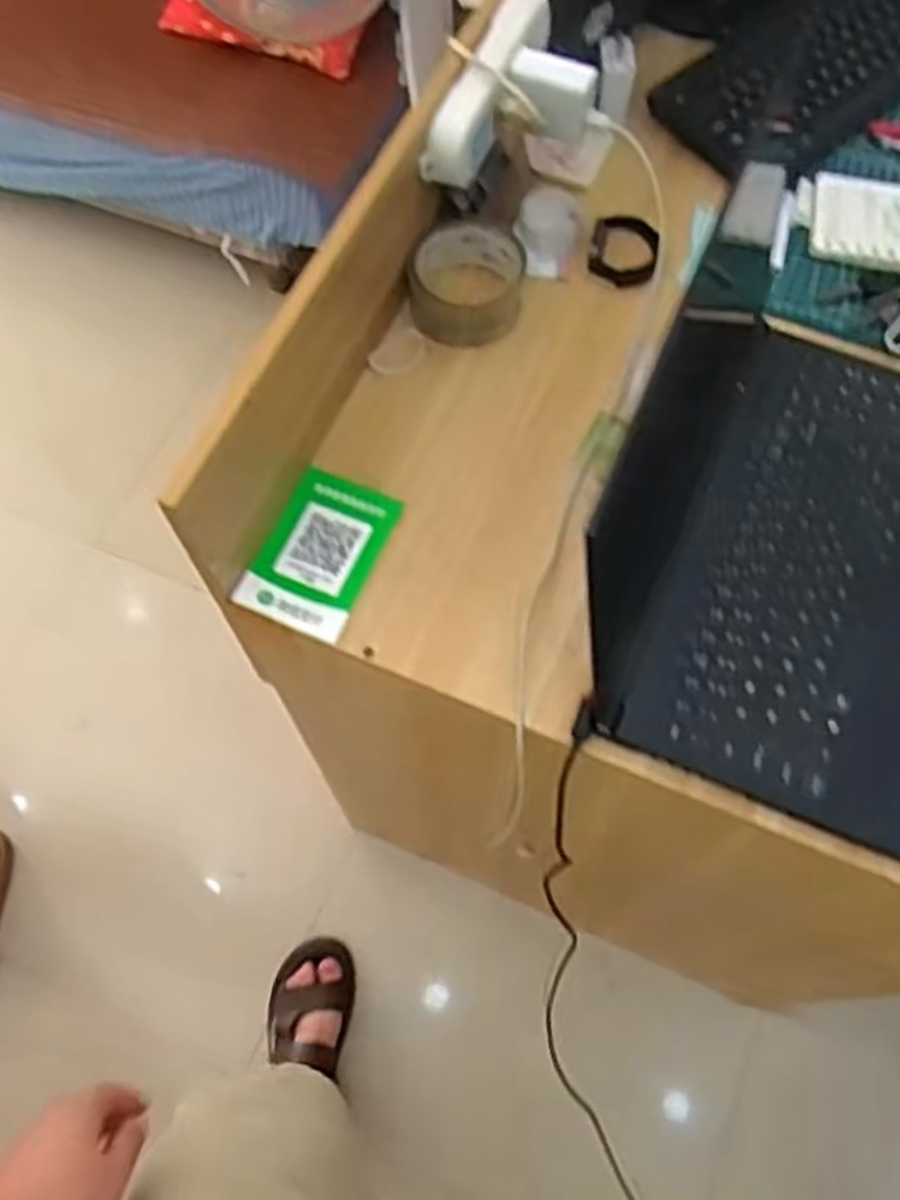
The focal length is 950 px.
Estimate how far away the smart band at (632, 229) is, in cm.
77.9
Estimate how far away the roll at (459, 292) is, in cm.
75.9
